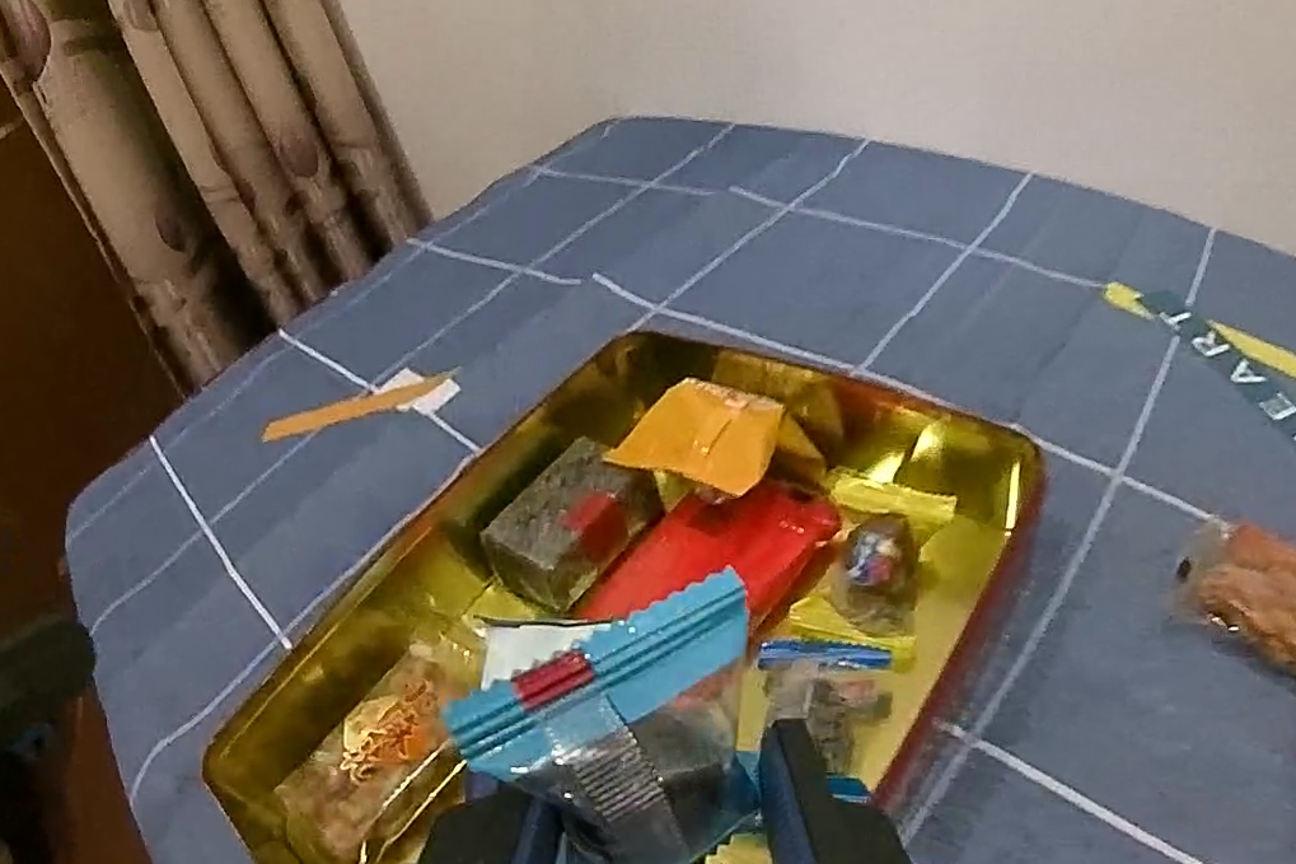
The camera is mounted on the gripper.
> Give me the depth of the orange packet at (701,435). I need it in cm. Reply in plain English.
27.0 cm, roughly.
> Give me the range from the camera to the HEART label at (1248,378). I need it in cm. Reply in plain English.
27.6 cm from the camera.
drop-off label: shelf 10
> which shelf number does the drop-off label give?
shelf 10
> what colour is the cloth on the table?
it's a greyish blue with white lines.
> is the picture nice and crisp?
no, a bit soft and grainy
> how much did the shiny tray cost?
i can't tell the price of the tray from a photo.
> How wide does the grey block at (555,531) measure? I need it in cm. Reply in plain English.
6.1 cm
